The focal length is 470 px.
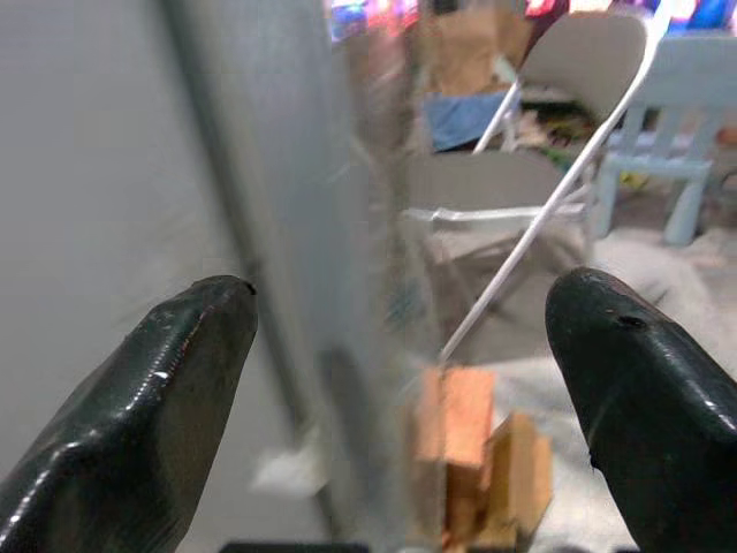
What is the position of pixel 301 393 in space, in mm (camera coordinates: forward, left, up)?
(190, 29, -47)

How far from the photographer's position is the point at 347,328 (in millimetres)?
180

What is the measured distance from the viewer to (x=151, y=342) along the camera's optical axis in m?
0.07

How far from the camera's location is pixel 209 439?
0.255ft

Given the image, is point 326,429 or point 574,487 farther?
point 574,487

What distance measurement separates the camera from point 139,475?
0.06 meters

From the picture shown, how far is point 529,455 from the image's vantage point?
85.4 cm

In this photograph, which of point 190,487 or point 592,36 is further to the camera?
point 592,36

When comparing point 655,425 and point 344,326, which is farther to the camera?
point 344,326

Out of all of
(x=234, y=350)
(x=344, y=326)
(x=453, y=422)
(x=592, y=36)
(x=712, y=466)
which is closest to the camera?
(x=712, y=466)

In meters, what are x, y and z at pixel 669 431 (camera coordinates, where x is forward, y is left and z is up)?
(0.063, -0.040, -0.021)

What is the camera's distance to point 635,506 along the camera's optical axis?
7.1cm

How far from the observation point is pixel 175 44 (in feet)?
0.38

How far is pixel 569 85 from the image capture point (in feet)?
3.11

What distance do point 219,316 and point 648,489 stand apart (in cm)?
7.2

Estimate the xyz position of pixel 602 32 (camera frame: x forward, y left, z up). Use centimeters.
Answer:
(89.9, -44.6, 47.9)

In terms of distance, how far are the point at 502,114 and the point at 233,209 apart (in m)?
1.15

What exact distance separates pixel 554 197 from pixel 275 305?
82.4cm

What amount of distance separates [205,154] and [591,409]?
0.358ft

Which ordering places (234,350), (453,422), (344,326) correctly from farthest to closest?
(453,422) > (344,326) > (234,350)

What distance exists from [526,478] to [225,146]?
2.791 feet

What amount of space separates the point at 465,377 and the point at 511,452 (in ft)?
0.51

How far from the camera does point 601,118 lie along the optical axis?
84.2 centimetres
